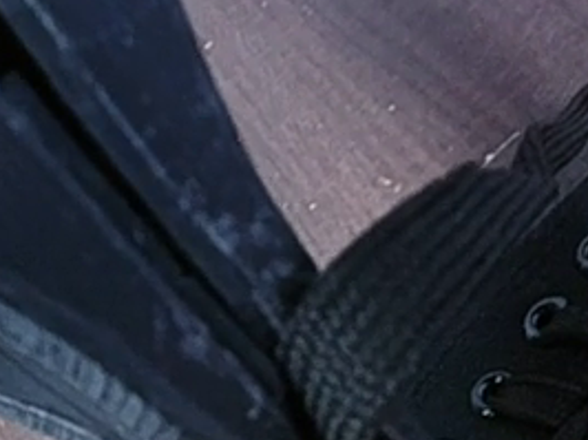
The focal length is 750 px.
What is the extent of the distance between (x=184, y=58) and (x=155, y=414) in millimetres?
27

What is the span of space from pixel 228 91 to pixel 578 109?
0.380ft

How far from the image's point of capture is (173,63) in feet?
0.19

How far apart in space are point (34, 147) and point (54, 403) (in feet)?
0.11

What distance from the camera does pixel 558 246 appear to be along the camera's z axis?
0.14 meters

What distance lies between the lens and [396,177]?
0.21 metres

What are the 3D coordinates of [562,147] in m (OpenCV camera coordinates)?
(0.066, -0.017, 0.176)

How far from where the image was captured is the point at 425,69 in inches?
8.45

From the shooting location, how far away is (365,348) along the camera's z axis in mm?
58

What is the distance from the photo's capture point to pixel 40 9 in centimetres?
5.2

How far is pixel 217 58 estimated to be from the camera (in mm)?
254

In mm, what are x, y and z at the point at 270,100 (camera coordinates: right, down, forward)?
(-7, -38, 238)

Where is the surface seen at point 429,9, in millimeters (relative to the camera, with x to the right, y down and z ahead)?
(42, -64, 221)

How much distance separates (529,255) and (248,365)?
98mm

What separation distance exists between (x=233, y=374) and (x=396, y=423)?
0.02 meters

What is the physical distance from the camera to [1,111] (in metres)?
0.05

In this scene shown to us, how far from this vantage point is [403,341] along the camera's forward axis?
59 millimetres
